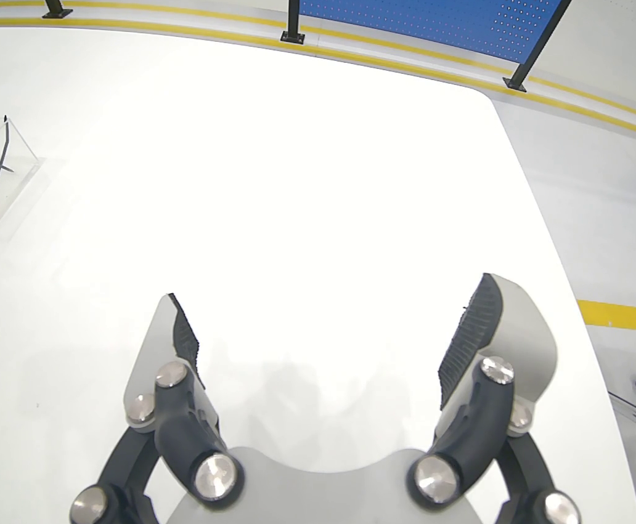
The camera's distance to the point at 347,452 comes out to 6.9 inches.
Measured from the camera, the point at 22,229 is 9.6 inches away.
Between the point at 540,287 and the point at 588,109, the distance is 98.4 inches.
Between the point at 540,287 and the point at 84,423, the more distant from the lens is the point at 540,287.
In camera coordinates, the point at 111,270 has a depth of 9.1 inches.
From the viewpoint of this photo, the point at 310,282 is 9.3 inches away.
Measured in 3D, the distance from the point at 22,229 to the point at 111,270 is 3.6 inches.
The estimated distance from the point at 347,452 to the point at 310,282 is 4.5 inches.
